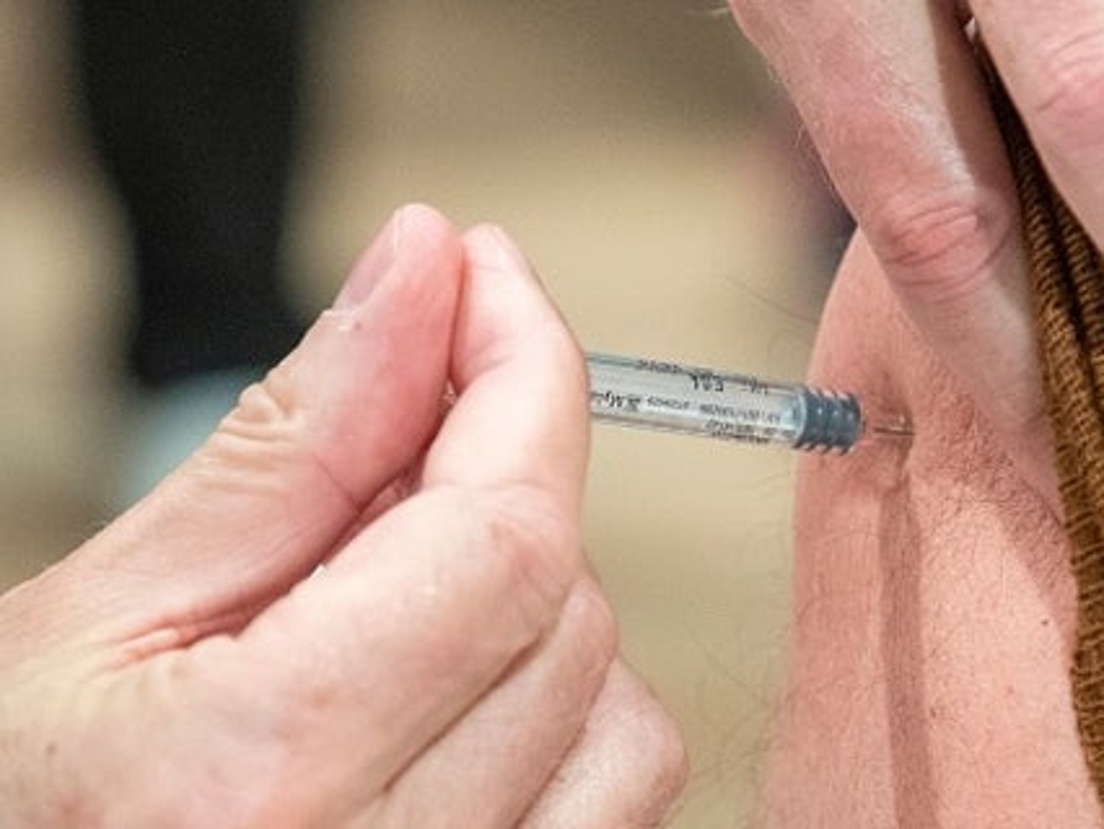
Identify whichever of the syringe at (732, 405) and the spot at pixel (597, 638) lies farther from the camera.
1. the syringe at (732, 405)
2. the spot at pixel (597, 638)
1
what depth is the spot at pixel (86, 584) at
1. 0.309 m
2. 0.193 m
1
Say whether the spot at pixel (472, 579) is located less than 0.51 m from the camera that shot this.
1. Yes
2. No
1
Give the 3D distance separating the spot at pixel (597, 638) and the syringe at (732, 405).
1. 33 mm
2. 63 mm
2
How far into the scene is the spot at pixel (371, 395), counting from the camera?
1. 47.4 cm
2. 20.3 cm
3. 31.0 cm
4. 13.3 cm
3
